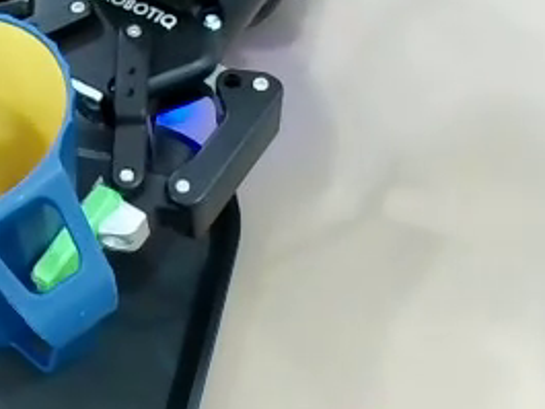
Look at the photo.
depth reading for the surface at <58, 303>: 237 mm
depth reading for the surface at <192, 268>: 331 mm
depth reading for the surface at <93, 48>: 264 mm
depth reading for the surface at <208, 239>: 338 mm
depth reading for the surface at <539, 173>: 372 mm
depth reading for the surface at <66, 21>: 265 mm
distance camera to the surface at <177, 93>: 264 mm
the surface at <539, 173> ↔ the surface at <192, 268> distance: 186 mm
